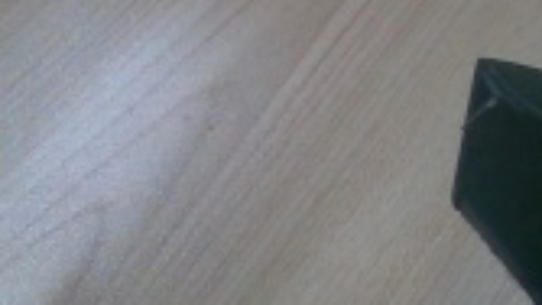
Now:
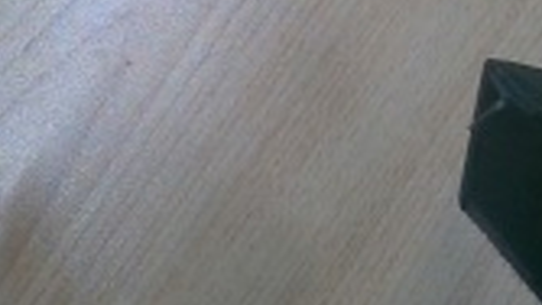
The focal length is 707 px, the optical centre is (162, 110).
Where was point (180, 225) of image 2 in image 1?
[248, 260]
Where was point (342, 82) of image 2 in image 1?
[383, 154]
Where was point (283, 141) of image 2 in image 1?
[334, 198]
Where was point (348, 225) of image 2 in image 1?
[386, 270]
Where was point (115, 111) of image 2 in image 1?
[198, 165]
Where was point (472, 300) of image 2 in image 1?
out of view
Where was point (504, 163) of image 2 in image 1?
on the gripper
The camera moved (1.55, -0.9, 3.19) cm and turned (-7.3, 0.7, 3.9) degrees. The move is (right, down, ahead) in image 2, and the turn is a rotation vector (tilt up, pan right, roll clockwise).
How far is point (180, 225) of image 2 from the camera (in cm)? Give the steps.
Match in image 1: (248, 260)
Lens distortion: small
With the camera's turn undone = (248, 260) rotated by (7.3, -0.7, -3.9) degrees = (245, 162)
Parallax in x = 245 − 180 = 65 px
Pixels from centre = 245 − 162 = 83 px
Depth = (focal length × move right − pixels from centre × move ahead) ÷ parallax = (707 × 1.55 − 83 × 3.19) ÷ 65 = (1095.85 − 264.77) ÷ 65 = 831.08 ÷ 65 = 12.8 cm
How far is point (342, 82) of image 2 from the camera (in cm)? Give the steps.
Match in image 1: (383, 154)
Lens distortion: small
With the camera's turn undone = (383, 154) rotated by (7.3, -0.7, -3.9) degrees = (373, 49)
Parallax in y = 49 − 82 = -33 px
Pixels from centre = 49 − 110 = -61 px
Depth = (focal length × move down − pixels from centre × move ahead) ÷ parallax = (707 × (-0.9) − (-61) × 3.19) ÷ (-33) = (-636.3 − (-194.59)) ÷ (-33) = -441.71 ÷ (-33) = 13.4 cm
